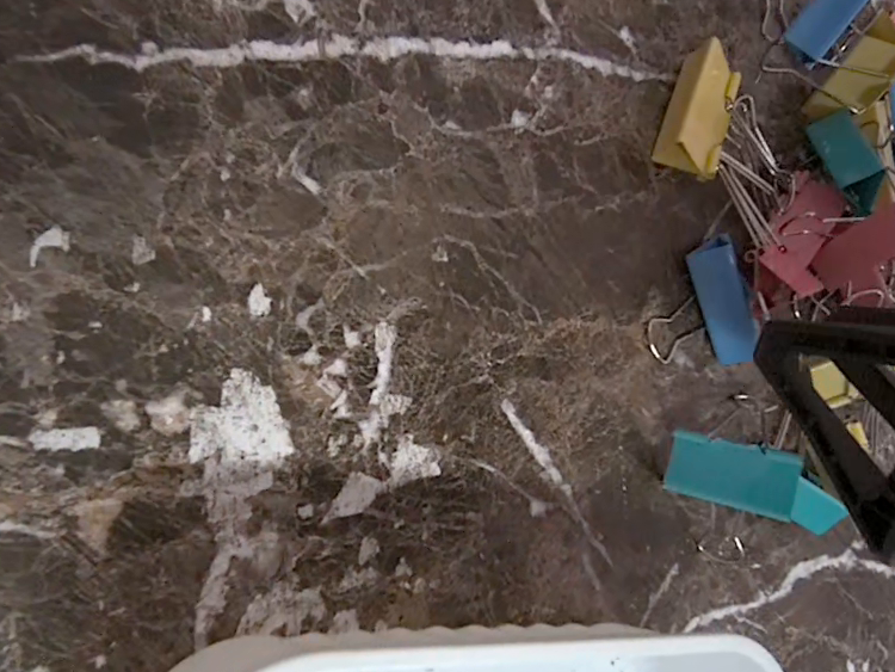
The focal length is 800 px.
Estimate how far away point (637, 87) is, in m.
0.345
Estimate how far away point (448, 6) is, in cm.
29.5
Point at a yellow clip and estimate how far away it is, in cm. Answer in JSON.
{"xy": [693, 129], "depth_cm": 33.8}
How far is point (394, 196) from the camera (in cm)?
28.2
